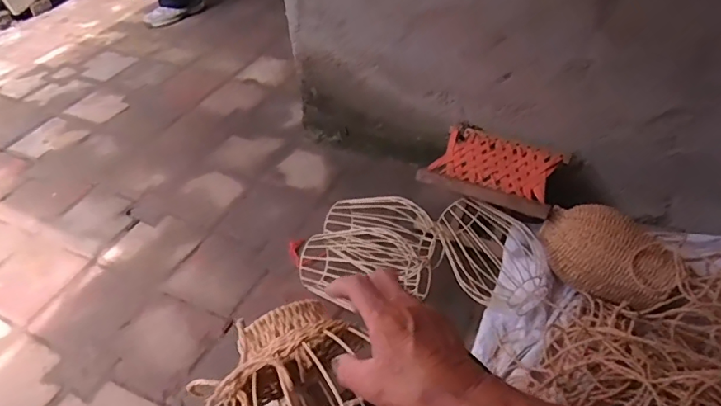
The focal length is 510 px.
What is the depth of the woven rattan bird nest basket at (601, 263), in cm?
104.4
